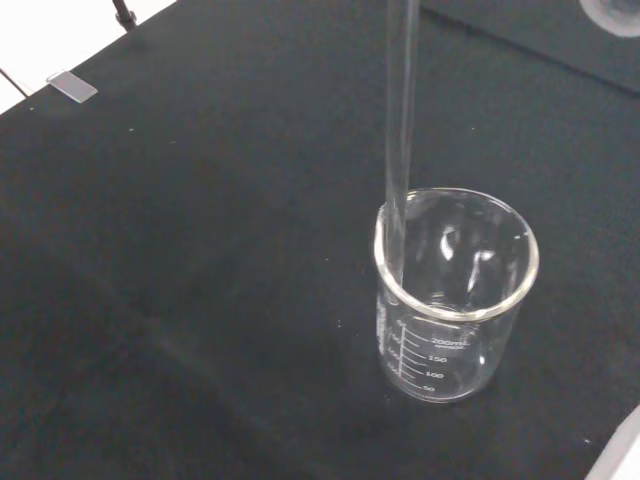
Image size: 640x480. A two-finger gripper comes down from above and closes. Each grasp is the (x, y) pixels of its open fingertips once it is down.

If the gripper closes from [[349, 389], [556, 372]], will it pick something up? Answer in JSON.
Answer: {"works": false, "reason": "slips"}

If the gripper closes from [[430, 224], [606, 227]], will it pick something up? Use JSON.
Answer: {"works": false, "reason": "finger_hits_object"}

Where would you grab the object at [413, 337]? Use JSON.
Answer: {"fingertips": [[352, 260], [545, 302]]}

